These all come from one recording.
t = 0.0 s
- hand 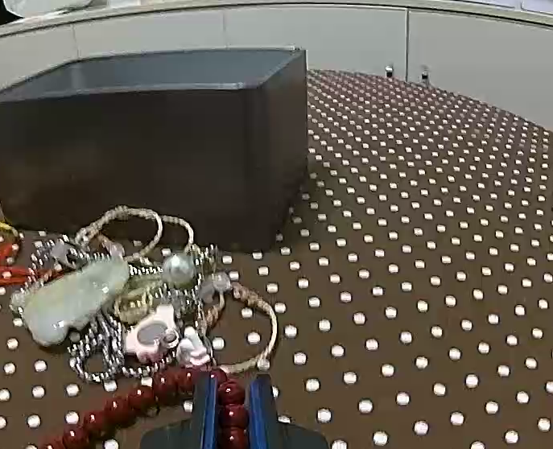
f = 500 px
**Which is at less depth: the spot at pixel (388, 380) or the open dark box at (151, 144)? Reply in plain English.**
The spot at pixel (388, 380), by the look of it.

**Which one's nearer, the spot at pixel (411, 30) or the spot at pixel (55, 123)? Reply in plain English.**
The spot at pixel (55, 123) is nearer.

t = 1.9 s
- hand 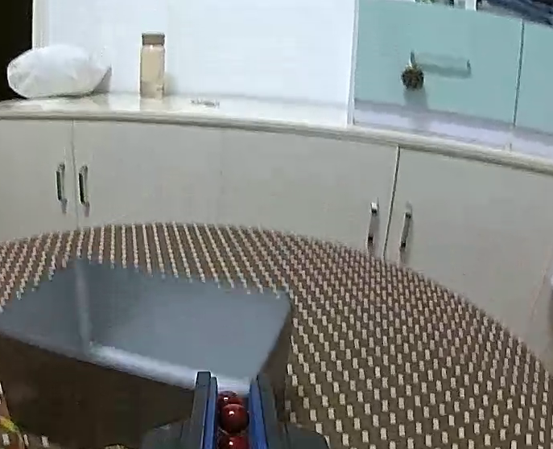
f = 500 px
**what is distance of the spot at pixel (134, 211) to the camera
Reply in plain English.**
Around 1.150 meters.

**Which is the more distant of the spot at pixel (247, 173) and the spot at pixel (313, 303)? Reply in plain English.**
I think the spot at pixel (247, 173).

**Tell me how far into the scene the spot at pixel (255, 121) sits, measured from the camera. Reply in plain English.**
1.034 meters, roughly.

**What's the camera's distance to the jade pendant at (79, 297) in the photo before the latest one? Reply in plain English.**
The camera is 0.160 meters from the jade pendant at (79, 297) in the photo before the latest one.

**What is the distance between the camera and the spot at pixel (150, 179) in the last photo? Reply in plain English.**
1.119 meters, roughly.

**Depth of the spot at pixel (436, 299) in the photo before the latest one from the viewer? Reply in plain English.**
Roughly 0.172 meters from the viewpoint.

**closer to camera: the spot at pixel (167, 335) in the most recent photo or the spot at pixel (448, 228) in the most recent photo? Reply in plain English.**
The spot at pixel (167, 335) in the most recent photo, it seems.

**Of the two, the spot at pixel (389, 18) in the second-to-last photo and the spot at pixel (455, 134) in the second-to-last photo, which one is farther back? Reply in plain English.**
The spot at pixel (389, 18) in the second-to-last photo is farther.

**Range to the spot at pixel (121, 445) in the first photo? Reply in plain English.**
The depth is 0.120 meters.

